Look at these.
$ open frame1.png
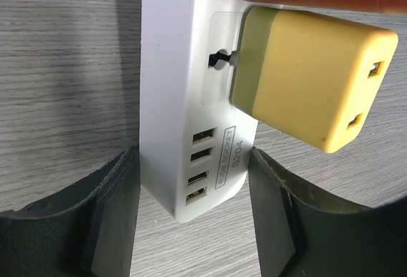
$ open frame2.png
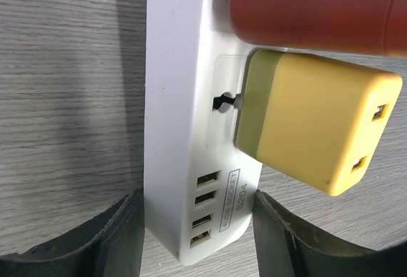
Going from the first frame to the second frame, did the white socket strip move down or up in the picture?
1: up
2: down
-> 2
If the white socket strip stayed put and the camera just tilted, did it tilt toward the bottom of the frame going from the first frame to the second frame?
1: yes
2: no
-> 2
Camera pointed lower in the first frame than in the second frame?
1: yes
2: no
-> 1
